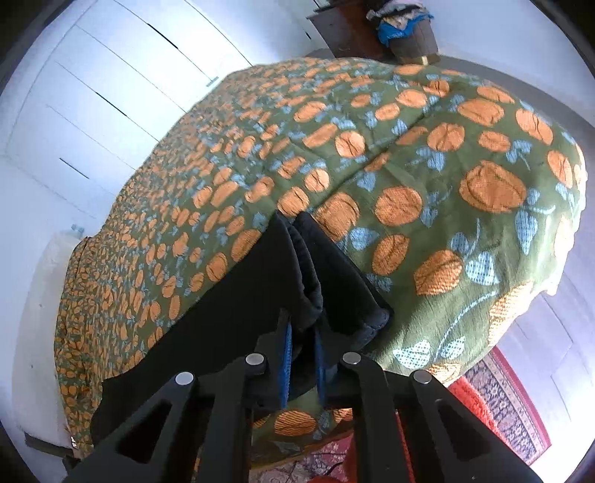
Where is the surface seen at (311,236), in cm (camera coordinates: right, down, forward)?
(0.8, -1.5, 18.3)

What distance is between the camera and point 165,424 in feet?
0.142

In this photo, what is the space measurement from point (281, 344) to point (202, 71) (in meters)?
2.418

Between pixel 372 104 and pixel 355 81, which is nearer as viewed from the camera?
pixel 372 104

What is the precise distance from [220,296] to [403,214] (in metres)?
0.188

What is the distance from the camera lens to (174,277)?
326 mm

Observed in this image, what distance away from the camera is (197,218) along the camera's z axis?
368mm

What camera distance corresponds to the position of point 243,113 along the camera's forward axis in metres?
0.475

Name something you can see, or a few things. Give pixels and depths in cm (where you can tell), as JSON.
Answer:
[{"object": "bedspread", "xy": [409, 167], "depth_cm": 16.5}, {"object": "red patterned rug", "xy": [501, 401]}, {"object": "brown cabinet", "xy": [342, 26]}, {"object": "pants", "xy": [238, 297]}]

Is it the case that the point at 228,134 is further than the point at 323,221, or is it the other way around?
the point at 228,134

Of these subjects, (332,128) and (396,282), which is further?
(332,128)

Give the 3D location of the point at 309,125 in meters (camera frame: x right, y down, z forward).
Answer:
(0.012, -0.183, 0.286)

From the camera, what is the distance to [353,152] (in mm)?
222

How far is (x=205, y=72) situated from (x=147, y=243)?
6.689 feet

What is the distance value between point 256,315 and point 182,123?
1.396 m

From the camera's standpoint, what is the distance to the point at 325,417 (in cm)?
12.4

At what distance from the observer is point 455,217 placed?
0.120 meters

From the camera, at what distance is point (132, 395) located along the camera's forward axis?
0.808 feet
